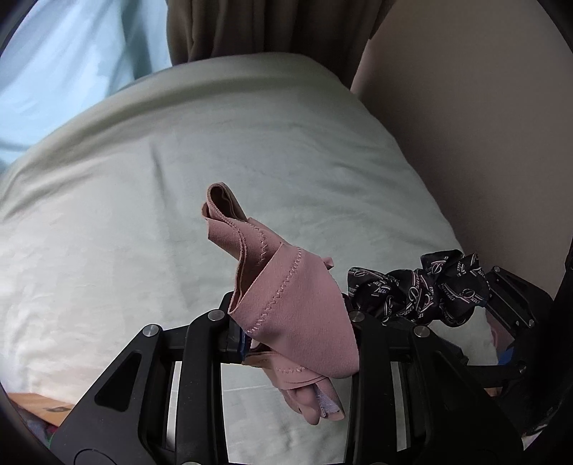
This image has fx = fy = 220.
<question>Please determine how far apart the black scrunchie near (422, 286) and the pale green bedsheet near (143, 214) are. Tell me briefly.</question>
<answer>~0.26 metres</answer>
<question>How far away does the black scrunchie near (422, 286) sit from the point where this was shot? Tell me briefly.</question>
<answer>Looks like 0.12 metres.</answer>
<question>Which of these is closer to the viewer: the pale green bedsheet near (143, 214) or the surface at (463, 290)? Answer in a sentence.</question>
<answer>It looks like the surface at (463, 290) is nearer.</answer>
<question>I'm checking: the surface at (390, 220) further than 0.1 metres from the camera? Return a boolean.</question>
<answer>true</answer>
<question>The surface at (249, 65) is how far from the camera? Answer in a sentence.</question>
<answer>The surface at (249, 65) sits about 0.30 metres away.</answer>
